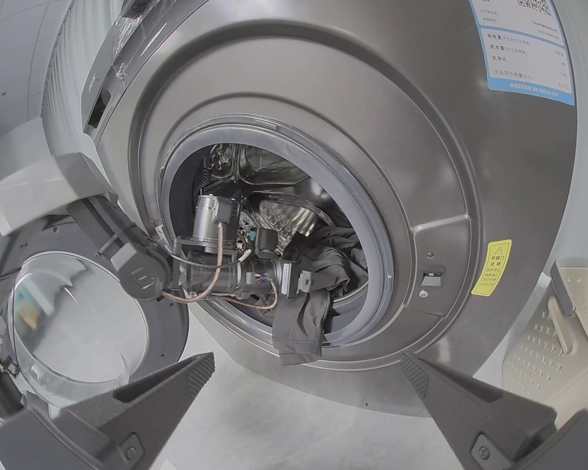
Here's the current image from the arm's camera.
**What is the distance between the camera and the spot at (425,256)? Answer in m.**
Maybe 0.140 meters.

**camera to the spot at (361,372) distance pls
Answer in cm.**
About 26.8 centimeters from the camera.

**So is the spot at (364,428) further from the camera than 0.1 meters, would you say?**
Yes

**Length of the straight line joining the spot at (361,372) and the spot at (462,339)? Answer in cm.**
They're about 17.8 centimeters apart.

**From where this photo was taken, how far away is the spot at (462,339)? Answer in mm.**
Roughly 151 millimeters.

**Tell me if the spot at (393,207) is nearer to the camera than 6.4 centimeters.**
No

